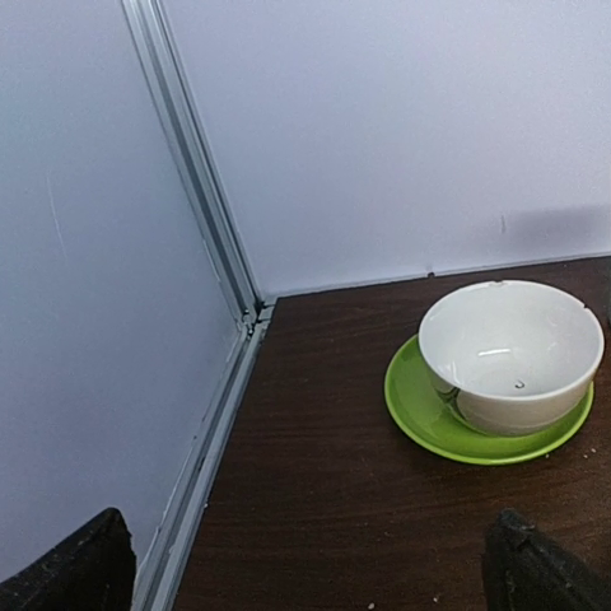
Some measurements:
1. If this photo were printed as a transparency, would the green saucer at (418, 410) appear on the left or right when viewed face-up?
right
2. Rotating the image by a full turn, which half holds the green saucer at (418, 410), left or right?
right
